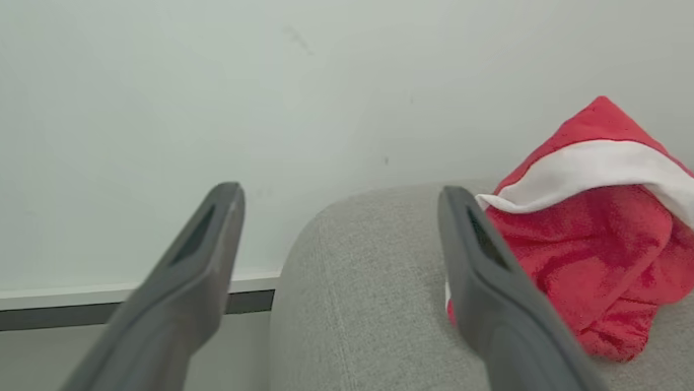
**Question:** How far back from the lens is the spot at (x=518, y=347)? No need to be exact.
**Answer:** About 3 inches

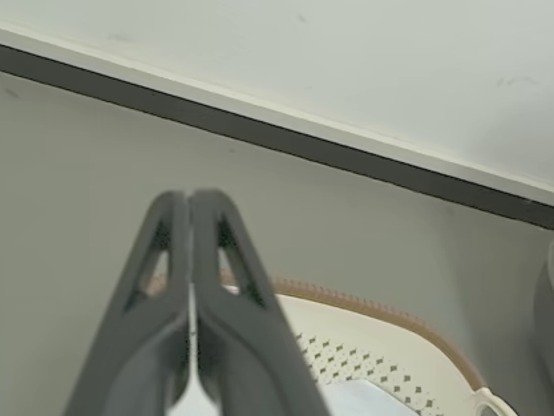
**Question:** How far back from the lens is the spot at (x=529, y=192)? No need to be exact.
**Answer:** About 39 inches

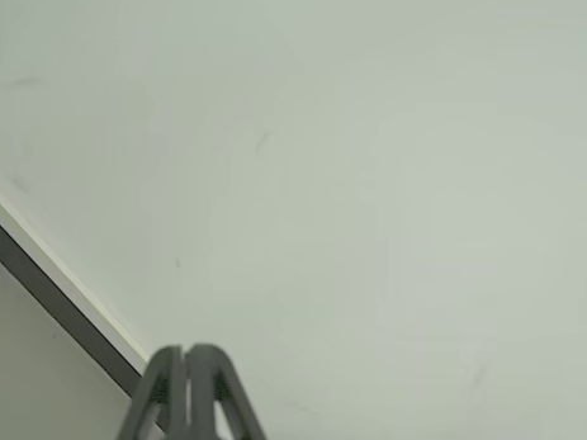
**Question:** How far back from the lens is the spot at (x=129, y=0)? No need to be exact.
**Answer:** About 26 inches

